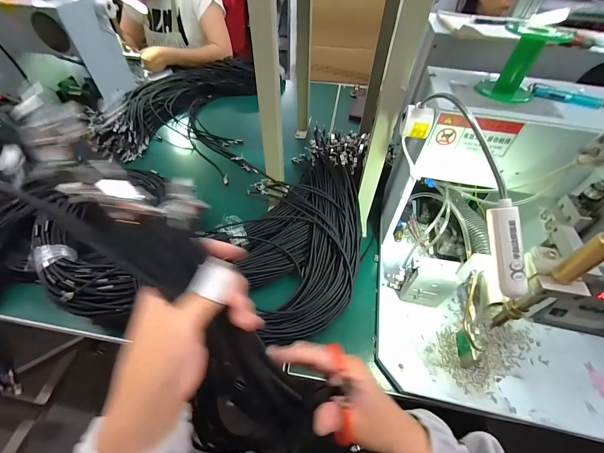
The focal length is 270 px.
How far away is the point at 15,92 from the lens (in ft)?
2.601

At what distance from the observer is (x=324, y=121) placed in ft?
2.758

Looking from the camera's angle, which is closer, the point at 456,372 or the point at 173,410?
the point at 173,410

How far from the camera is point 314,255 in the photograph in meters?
0.485

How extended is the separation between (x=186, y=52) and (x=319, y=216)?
2.922 feet

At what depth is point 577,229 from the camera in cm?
30.4

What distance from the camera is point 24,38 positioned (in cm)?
69.4

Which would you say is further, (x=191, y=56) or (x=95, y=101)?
(x=191, y=56)

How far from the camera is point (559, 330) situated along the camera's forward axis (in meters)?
0.425

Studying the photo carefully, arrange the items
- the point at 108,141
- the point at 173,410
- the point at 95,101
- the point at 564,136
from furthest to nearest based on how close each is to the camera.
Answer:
the point at 95,101
the point at 108,141
the point at 564,136
the point at 173,410

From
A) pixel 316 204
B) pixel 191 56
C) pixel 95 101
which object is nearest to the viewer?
pixel 316 204

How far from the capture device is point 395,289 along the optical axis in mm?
468

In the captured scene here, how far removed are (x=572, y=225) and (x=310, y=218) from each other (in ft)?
1.164

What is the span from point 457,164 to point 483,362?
0.927 feet

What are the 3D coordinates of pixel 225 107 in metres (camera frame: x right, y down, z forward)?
(-0.282, -0.439, 1.016)

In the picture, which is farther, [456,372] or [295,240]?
[295,240]

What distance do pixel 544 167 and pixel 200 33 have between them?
3.958 feet

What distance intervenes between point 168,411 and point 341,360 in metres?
0.139

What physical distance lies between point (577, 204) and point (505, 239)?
0.460ft

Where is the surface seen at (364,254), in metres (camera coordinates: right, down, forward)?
(0.121, 0.053, 0.531)

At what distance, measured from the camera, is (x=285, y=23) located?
0.886m

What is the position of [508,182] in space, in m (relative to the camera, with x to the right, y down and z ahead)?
(0.285, -0.060, 0.380)

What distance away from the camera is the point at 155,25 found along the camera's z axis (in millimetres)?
1087
